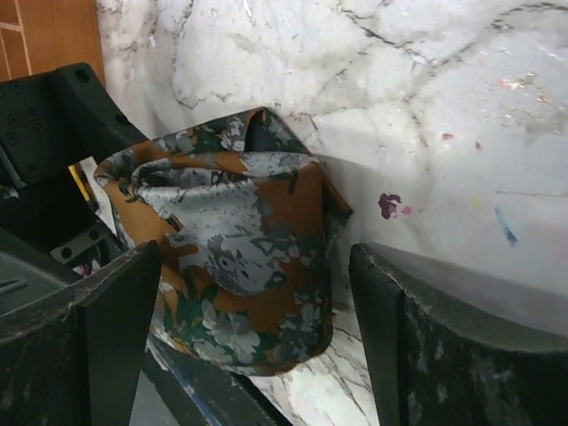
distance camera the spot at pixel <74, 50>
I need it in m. 0.284m
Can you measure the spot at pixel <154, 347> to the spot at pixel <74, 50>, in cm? 24.6cm
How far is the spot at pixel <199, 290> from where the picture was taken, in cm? 14.5cm
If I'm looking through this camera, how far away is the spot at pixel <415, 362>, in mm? 84mm
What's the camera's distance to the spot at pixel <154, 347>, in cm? 36.9cm
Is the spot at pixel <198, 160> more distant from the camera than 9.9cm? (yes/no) Yes
